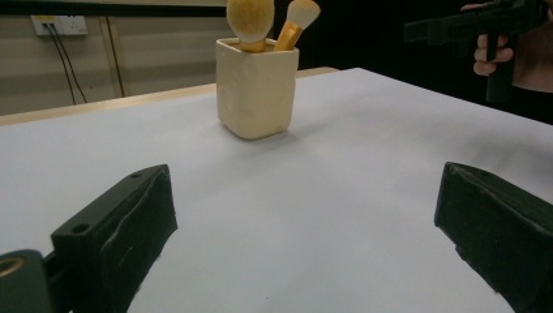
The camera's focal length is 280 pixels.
Prompt: Grasp planning: width of the cream square cup in centimetres? Digits only.
Response: 9.6

